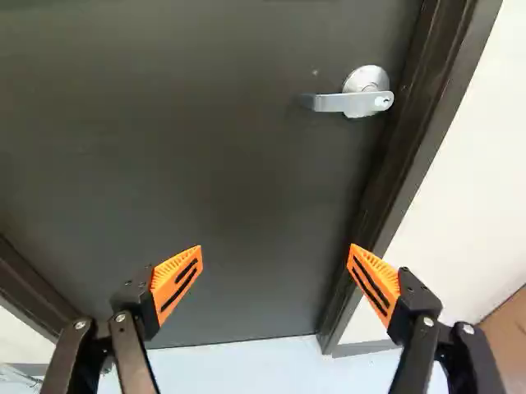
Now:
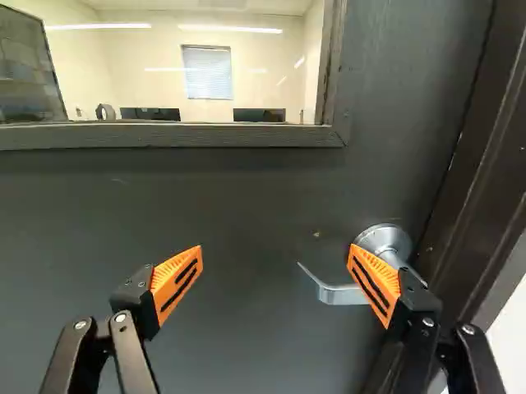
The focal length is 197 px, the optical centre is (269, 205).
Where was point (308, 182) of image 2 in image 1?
[310, 16]
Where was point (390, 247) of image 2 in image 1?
[372, 83]
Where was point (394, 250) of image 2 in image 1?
[375, 85]
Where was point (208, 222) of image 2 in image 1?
[232, 54]
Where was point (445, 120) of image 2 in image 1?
out of view
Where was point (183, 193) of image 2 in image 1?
[213, 22]
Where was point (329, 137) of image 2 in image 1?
out of view
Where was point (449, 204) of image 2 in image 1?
[419, 41]
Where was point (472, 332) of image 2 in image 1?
on the gripper
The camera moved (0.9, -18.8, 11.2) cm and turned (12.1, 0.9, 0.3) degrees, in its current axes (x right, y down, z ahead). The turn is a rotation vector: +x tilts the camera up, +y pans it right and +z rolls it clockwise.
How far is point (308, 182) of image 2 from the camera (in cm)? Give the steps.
Match in image 1: (310, 16)
Lens distortion: small
Without the rotation = (310, 16) rotated by (-12.1, -0.9, -0.3) degrees = (300, 83)
Disparity in y = 83 - 182 = -99 px
Pixels from centre = 83 - 205 = -122 px
Depth = (focal length * move down - pixels from centre * move ahead) / disparity = (197 * (-18.8) - (-122) * 11.2) / (-99) = (-3703.6 - (-1366.4)) / (-99) = -2337.2 / (-99) = 23.6 cm
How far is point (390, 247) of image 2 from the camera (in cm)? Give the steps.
Match in image 1: (372, 83)
Lens distortion: small
Without the rotation = (372, 83) rotated by (-12.1, -0.9, -0.3) degrees = (358, 135)
Disparity in y = 135 - 247 = -112 px
Pixels from centre = 135 - 205 = -70 px
Depth = (focal length * move down - pixels from centre * move ahead) / disparity = (197 * (-18.8) - (-70) * 11.2) / (-112) = (-3703.6 - (-784)) / (-112) = -2919.6 / (-112) = 26.1 cm
